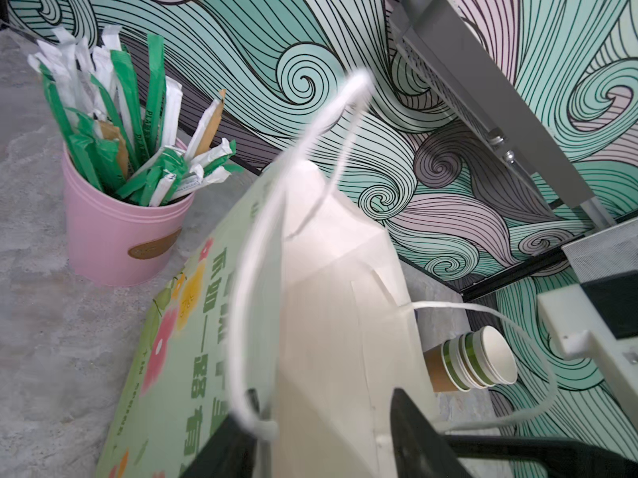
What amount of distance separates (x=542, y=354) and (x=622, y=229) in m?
0.32

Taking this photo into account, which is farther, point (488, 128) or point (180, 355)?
point (488, 128)

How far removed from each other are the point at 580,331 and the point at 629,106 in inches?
23.15

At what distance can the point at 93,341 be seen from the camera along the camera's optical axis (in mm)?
290

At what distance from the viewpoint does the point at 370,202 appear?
66.3 centimetres

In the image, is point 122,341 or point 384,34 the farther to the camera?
point 384,34

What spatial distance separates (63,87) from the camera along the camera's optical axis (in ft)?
0.61

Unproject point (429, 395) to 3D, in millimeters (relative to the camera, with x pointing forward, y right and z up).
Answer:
(233, 98, -131)

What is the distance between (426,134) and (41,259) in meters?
0.61

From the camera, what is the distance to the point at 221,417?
10.4cm

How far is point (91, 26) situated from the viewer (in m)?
0.44

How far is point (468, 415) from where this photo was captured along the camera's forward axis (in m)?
0.58

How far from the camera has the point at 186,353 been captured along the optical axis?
15.7cm

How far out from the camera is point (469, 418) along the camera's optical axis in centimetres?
57.5

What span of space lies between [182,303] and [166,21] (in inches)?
17.72

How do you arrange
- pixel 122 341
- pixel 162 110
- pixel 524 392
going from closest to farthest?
pixel 162 110, pixel 122 341, pixel 524 392

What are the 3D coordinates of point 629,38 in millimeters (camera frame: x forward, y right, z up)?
(398, 463, 280)

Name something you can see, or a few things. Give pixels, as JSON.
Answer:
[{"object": "white handle", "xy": [242, 296]}]
